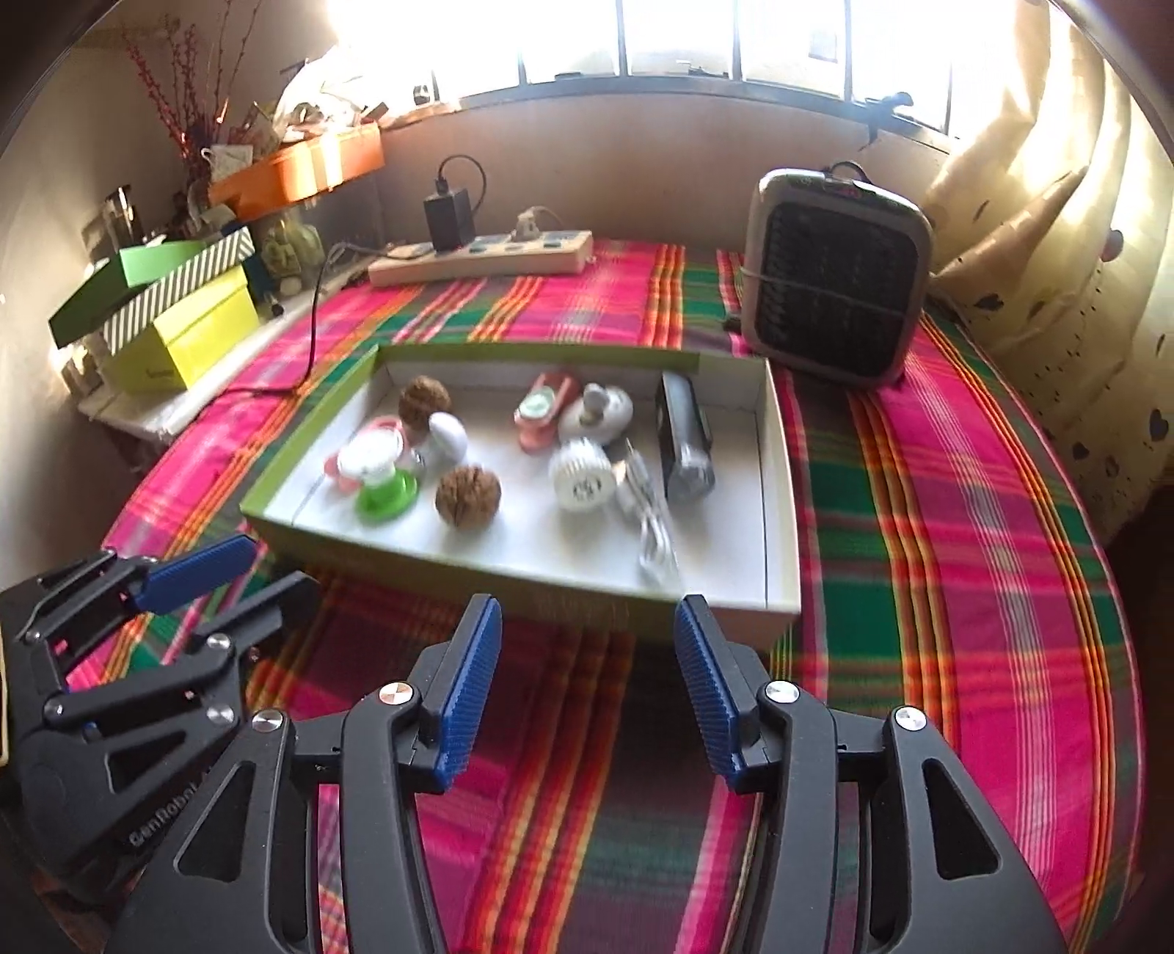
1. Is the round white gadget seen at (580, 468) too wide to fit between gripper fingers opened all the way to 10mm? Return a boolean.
True
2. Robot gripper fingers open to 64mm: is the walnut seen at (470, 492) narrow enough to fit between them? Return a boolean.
True
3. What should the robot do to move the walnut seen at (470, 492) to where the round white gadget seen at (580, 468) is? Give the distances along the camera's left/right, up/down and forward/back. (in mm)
46 to the right, 10 up, 2 back
